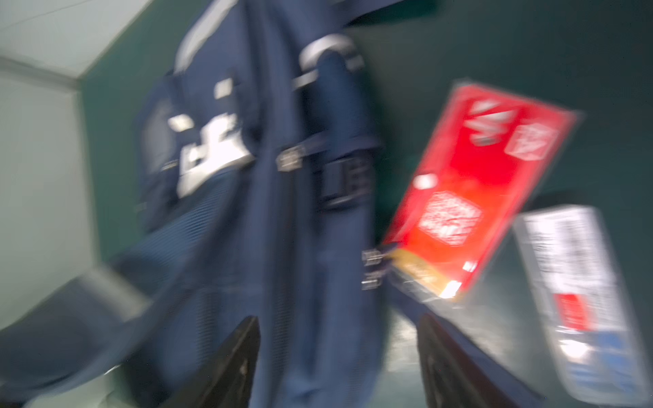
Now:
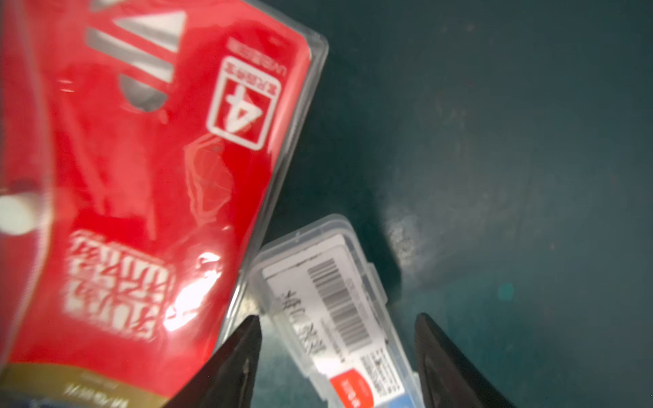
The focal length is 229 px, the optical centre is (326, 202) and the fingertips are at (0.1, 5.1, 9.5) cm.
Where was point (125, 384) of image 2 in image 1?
[435, 267]
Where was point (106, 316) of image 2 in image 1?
[436, 230]
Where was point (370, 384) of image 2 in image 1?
[587, 309]
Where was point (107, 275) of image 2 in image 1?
[443, 211]
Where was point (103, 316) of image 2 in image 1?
[435, 230]
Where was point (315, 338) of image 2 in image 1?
[549, 263]
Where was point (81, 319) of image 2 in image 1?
[423, 231]
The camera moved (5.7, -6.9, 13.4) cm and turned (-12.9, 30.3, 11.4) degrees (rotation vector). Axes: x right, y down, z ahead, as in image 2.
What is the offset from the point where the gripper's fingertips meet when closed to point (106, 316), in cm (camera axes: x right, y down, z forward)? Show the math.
Same point in image 1: (436, 230)
Lens distortion: small
Without the rotation = (436, 230) rotated by (12.9, -30.3, -11.4) degrees = (306, 168)
Shift in x = 306 - 106 = 200 px
Pixels from centre = 306 - 326 = -20 px
Depth = (focal length · move right - pixels from centre · move ahead) / shift = (229 · 5.7 - (-20) · 13.4) / 200 = (1305.3 - (-268)) / 200 = 1573.3 / 200 = 7.9 cm
Right of the camera ≈ -7.6 cm
Down from the camera ≈ 3.7 cm
Offset = (right, down, depth) - fingertips = (-7.6, 3.7, 7.9) - (0.1, 5.1, 9.5) = (-7.7, -1.4, -1.6) cm
Between the fingers? no
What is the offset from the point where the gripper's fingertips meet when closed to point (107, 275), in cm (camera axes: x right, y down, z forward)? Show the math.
Same point in image 1: (443, 211)
Lens distortion: small
Without the rotation = (443, 211) rotated by (12.9, -30.3, -11.4) degrees = (309, 150)
Shift in x = 309 - 107 = 202 px
Pixels from centre = 309 - 326 = -17 px
Depth = (focal length · move right - pixels from centre · move ahead) / shift = (229 · 5.7 - (-17) · 13.4) / 202 = (1305.3 - (-227.8)) / 202 = 1533.1 / 202 = 7.6 cm
Right of the camera = (x - centre x) · depth / focal length = (107 - 326) · 7.6 / 229 = -7.3 cm
Down from the camera = (y - centre y) · depth / focal length = (275 - 202) · 7.6 / 229 = 2.4 cm
Offset = (right, down, depth) - fingertips = (-7.3, 2.4, 7.6) - (0.1, 5.1, 9.5) = (-7.4, -2.7, -1.9) cm
Between the fingers? no
